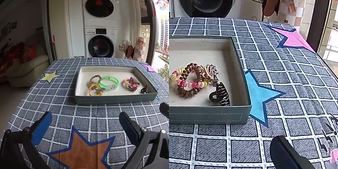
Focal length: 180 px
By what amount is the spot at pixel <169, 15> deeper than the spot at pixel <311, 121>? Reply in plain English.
About 112.7 cm further away.

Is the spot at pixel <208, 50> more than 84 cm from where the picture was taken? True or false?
false

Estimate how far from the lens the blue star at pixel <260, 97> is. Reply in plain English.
30.0 cm, roughly.

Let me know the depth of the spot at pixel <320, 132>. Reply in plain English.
Estimated at 26.3 cm.

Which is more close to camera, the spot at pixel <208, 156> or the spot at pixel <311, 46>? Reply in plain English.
The spot at pixel <208, 156>.

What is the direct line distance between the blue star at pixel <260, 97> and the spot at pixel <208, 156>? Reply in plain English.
approx 13.5 cm

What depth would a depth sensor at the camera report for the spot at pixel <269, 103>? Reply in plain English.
That's 29.4 cm.

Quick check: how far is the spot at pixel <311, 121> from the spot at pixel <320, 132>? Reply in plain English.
About 2.3 cm apart.

